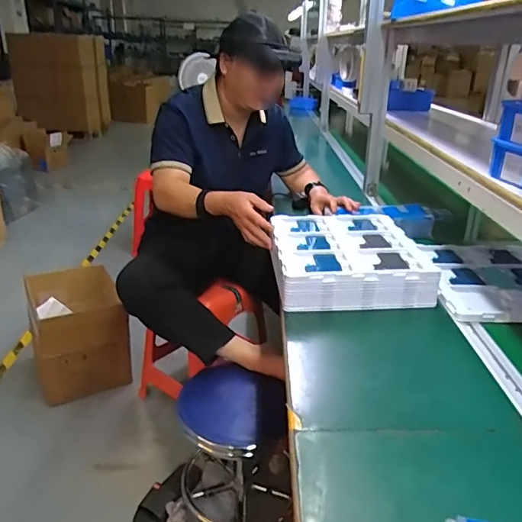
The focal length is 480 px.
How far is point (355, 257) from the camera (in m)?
0.944
